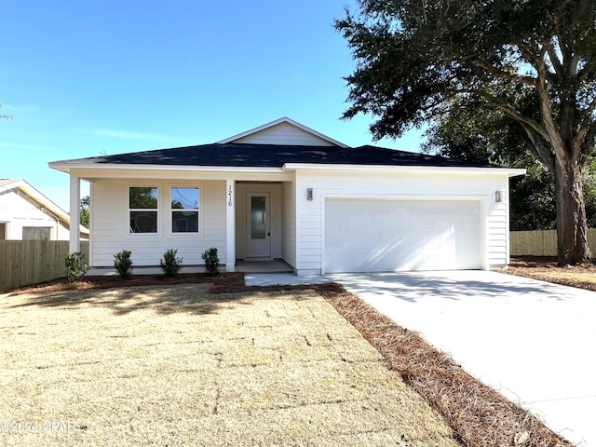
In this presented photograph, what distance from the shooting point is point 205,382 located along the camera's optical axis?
8.98 feet

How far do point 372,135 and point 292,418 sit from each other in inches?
511

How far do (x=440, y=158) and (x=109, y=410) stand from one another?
1020 cm

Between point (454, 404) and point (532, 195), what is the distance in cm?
2068

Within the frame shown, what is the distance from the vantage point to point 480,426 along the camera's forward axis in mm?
2129

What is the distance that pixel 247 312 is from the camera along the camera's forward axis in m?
4.88

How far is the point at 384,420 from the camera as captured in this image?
86.8 inches

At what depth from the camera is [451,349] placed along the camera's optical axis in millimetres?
3447

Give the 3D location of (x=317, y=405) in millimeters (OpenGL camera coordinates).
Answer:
(135, -1292, -2387)

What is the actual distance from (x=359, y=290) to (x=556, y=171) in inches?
355

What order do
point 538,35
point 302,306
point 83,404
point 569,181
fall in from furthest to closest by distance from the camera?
1. point 569,181
2. point 538,35
3. point 302,306
4. point 83,404

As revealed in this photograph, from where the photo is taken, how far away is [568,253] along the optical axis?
10.5m

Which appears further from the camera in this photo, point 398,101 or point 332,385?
point 398,101

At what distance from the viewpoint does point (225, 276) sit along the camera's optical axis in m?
8.25

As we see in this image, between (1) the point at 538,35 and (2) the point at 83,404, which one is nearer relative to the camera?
(2) the point at 83,404

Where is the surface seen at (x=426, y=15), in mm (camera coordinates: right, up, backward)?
(3170, 5152, -8328)

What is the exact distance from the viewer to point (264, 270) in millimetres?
9266

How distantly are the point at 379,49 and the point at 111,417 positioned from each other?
412 inches

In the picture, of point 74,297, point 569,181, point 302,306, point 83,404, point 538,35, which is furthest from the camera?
point 569,181

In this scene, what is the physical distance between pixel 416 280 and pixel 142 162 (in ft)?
23.6

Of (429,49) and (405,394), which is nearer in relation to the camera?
(405,394)

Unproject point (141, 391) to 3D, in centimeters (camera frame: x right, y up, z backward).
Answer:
(-121, -129, -258)

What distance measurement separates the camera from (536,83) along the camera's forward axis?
10.3 metres
